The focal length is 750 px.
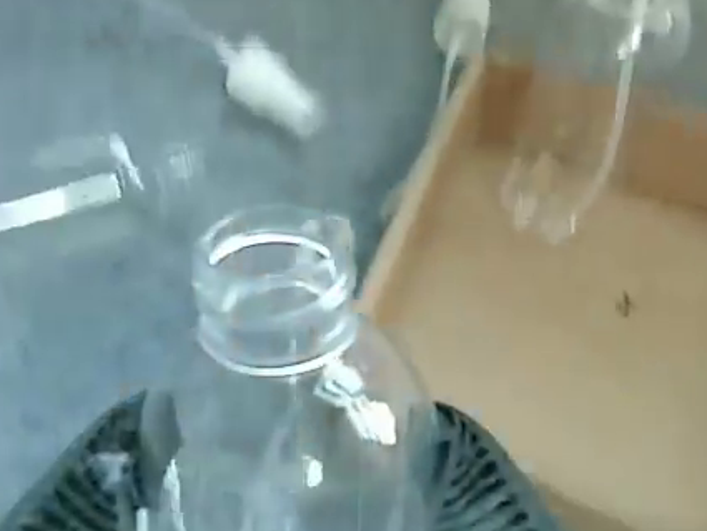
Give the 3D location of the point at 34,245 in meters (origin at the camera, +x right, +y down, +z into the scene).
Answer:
(-0.120, -0.007, 0.276)

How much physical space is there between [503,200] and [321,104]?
0.088m

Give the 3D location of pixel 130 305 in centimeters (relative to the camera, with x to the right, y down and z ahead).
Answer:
(-8.0, 1.4, 26.4)

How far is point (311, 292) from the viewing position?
0.115 metres

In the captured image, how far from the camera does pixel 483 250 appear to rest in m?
0.285

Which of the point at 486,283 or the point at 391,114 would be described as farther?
the point at 391,114

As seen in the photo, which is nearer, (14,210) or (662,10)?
(662,10)

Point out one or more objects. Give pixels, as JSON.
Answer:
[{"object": "clear bottle", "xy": [280, 357]}]

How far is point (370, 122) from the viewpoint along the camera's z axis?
319 millimetres

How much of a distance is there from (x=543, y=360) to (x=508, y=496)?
16.9cm

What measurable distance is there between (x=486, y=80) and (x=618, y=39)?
7.5 centimetres

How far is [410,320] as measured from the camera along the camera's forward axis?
267mm

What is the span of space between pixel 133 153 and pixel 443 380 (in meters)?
0.155

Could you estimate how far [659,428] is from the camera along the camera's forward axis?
251mm

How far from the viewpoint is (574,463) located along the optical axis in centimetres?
24.2

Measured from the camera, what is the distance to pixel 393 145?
31.2 cm

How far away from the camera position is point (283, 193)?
0.296 meters

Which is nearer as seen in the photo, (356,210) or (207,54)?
(356,210)
